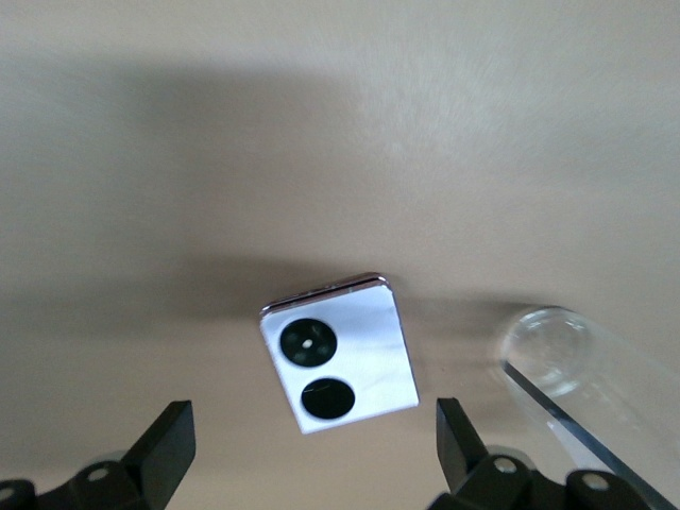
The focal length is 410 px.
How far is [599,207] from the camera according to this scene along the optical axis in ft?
0.732

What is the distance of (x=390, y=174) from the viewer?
212mm

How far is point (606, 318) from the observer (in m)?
0.248

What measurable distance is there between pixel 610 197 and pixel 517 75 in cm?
8.5

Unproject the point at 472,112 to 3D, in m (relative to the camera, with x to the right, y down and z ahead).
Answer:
(0.064, -0.072, 0.203)

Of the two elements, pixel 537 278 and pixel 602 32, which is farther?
pixel 537 278

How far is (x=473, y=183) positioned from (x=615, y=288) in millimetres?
112

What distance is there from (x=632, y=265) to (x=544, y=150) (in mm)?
91

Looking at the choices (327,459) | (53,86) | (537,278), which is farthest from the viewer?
(327,459)

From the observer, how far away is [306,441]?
0.885 feet

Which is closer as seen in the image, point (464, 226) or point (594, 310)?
point (464, 226)

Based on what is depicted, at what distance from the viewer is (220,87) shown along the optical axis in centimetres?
19.3

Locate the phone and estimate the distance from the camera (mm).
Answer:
(338,364), 233 mm

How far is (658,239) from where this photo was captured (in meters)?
0.231

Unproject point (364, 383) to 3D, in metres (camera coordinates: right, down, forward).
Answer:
(0.013, 0.073, 0.238)

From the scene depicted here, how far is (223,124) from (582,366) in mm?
256

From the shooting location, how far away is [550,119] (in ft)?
0.675

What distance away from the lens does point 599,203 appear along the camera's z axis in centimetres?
22.2
